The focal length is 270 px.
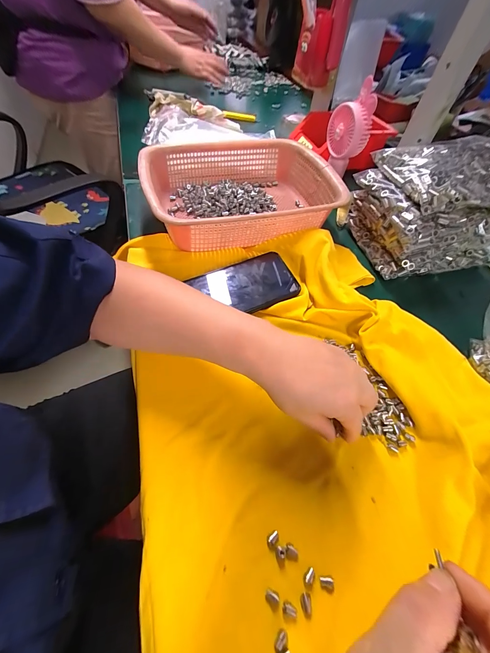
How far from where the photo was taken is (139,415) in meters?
0.26

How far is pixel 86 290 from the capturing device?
0.22 m

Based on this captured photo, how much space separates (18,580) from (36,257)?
0.22m

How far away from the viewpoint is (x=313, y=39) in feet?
1.61

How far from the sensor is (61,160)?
1003mm

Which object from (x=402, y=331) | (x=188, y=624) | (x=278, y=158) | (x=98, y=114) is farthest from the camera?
(x=98, y=114)

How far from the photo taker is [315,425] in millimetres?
245

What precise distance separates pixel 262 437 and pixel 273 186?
1.498ft

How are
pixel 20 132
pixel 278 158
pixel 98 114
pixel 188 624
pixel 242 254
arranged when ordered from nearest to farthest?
1. pixel 188 624
2. pixel 242 254
3. pixel 278 158
4. pixel 98 114
5. pixel 20 132

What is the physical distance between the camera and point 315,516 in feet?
0.78

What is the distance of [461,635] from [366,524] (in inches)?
4.57

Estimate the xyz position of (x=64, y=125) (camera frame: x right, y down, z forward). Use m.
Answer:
(-0.580, -0.646, 0.844)

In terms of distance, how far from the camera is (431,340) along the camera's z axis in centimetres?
33.7

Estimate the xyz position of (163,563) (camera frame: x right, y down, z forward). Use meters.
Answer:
(-0.063, 0.183, 0.210)

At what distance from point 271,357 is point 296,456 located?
0.11 metres

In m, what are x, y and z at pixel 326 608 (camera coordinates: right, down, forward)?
(0.060, 0.210, 0.204)

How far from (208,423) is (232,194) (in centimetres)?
35.9

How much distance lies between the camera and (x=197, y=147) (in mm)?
440

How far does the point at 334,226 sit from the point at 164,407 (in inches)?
16.03

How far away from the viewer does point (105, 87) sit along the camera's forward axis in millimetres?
767

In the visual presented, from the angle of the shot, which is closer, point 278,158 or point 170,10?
point 278,158

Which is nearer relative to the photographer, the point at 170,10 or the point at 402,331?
the point at 402,331

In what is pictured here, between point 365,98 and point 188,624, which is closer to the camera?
point 188,624
